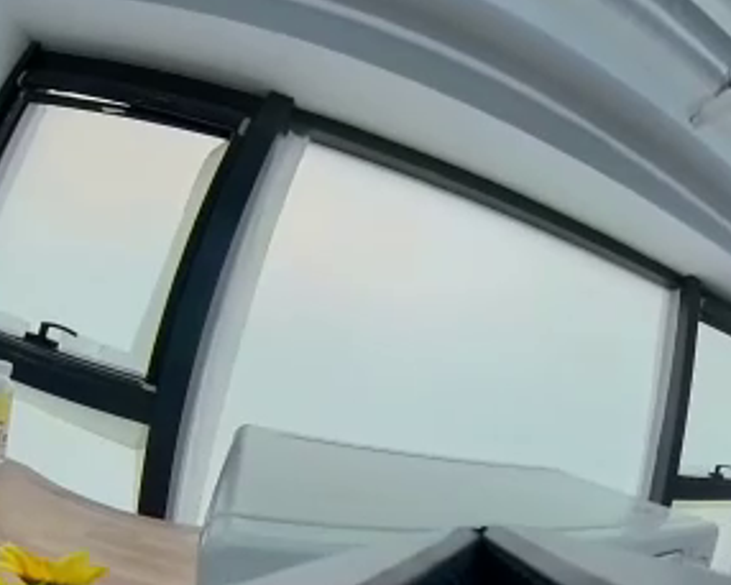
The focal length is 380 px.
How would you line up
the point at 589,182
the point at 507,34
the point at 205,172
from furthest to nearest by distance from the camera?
the point at 205,172
the point at 589,182
the point at 507,34

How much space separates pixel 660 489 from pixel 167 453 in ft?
5.331

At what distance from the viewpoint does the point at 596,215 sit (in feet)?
3.749

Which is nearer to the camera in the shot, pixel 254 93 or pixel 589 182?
pixel 589 182

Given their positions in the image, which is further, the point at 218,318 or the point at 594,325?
the point at 594,325

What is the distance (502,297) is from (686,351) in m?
0.835

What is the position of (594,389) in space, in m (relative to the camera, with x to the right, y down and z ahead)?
(0.793, 0.340, 1.160)

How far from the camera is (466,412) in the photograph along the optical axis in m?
1.088

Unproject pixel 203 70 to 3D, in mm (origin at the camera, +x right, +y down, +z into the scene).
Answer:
(-501, -654, 1082)

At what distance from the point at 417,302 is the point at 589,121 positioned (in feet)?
2.459

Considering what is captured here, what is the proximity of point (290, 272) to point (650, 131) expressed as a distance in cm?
118.6

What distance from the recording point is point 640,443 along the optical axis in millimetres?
1150

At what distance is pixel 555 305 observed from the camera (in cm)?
119.4

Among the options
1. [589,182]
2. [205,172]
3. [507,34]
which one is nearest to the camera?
[507,34]

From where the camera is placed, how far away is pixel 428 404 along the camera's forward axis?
108.0cm

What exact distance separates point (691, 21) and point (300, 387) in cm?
135.9

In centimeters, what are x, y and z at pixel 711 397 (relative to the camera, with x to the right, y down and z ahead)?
(146.6, 43.9, 118.5)

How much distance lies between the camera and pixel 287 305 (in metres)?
1.092

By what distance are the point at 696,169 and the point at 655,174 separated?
0.218 metres

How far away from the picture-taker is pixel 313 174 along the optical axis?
1168 mm

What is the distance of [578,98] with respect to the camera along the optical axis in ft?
3.157

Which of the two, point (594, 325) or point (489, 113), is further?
point (594, 325)

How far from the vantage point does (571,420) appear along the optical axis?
1.128m
